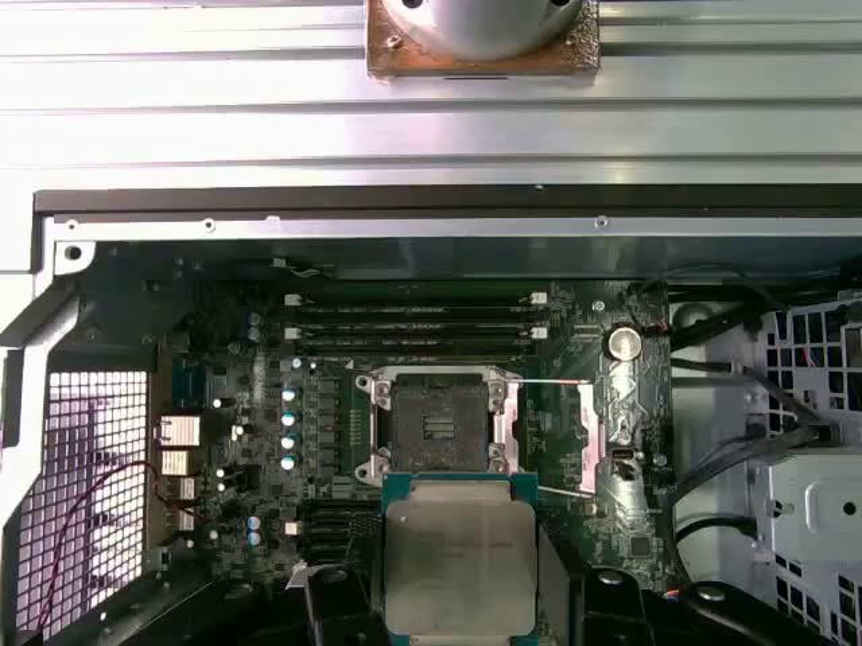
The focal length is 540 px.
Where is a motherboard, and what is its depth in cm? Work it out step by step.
Pixel: (325, 386)
Opposite edges: (201, 429), (671, 436)
Span in the image = sqrt((671 - 201)**2 + (436 - 429)**2) = 470 px
Actual span ~ 28.1 cm
Distance from the camera = focal length * actual span / span in the image = 540 * 28.1 / 470 = 32.3 cm
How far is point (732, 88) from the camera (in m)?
0.361
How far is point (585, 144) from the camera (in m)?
0.362
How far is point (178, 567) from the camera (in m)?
0.312
